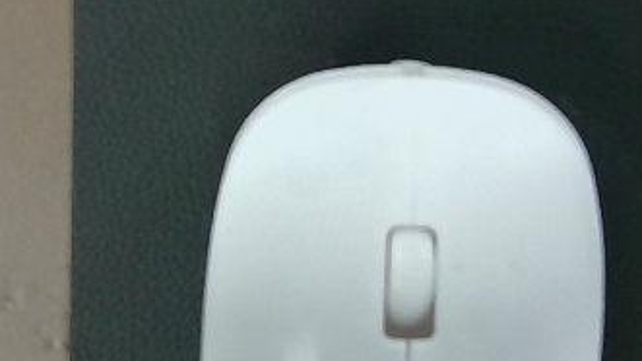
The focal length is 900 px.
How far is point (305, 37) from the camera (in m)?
0.15
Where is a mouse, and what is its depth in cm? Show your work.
Location: (402, 295)
Endpoints: (204, 319), (602, 319)
Size in the image = 602 − 204 = 398 px
Actual size ≈ 6.0 cm
Depth = focal length × actual size / size in the image = 900 × 6.0 / 398 = 13.6 cm
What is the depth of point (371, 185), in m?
0.13
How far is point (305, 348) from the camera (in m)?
0.13
